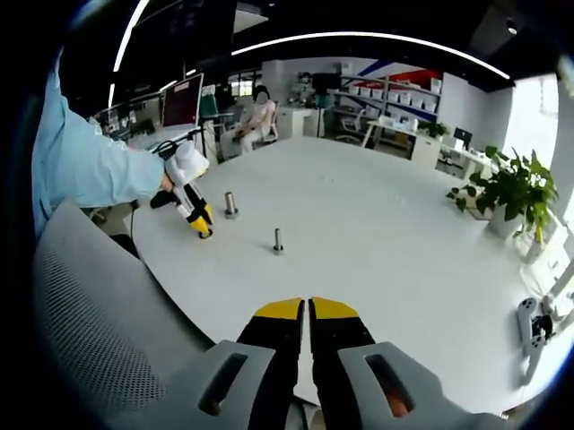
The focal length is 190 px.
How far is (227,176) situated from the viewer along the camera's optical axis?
2.197ft

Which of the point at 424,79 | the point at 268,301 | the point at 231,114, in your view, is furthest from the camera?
the point at 424,79

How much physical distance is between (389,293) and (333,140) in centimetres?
439.1

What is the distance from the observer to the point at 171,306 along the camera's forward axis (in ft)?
0.817

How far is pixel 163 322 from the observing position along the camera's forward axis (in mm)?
220

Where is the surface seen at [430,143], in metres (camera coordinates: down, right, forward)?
(-1.028, 1.885, 2.148)

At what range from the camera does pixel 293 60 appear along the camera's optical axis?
4.784 meters

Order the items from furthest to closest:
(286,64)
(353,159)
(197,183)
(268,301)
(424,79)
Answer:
(286,64), (424,79), (353,159), (197,183), (268,301)

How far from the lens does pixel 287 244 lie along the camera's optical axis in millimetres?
393

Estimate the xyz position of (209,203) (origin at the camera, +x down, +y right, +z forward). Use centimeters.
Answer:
(-3.1, -26.8, 51.3)

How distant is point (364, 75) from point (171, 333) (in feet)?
19.810

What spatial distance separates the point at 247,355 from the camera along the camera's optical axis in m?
0.053

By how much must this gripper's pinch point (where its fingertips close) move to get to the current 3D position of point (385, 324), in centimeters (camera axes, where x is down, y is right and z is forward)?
(12.1, 12.4, 11.6)

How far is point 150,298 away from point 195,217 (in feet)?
0.665

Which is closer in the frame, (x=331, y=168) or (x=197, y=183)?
(x=197, y=183)

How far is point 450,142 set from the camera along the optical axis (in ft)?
6.722

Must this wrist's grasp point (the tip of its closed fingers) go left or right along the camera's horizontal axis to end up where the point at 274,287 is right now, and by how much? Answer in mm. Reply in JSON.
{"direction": "left", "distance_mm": 55}

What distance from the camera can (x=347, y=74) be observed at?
422.7 cm

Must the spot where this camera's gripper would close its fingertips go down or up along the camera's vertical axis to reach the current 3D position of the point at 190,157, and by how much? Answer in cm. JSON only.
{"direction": "up", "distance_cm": 15.8}

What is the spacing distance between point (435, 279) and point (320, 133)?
4.187 m

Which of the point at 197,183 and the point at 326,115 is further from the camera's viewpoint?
the point at 326,115

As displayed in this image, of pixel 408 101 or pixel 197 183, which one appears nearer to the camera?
pixel 197 183

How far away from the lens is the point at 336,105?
4.868 meters

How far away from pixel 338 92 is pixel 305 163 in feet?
16.932

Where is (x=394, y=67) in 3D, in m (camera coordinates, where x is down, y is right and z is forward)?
(-4.024, 2.565, 3.534)

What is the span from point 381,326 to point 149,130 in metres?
3.534

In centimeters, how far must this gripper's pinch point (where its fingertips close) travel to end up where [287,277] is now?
20.7
